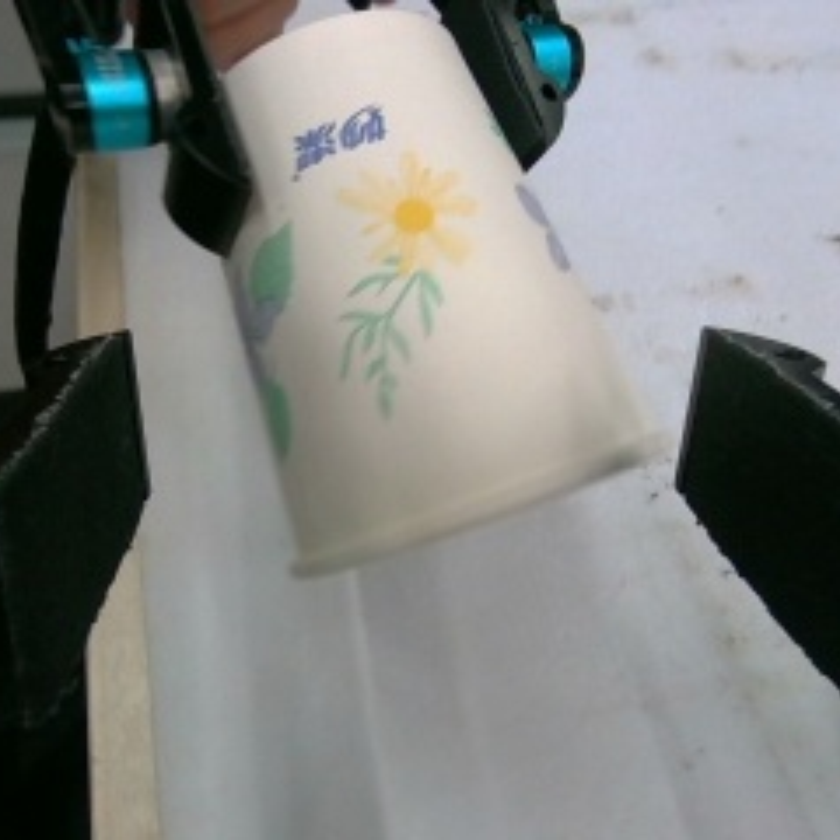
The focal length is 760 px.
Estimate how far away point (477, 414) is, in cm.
10.9
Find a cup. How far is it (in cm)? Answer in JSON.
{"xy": [418, 299], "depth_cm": 11.3}
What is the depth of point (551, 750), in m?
0.177
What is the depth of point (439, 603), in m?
0.197
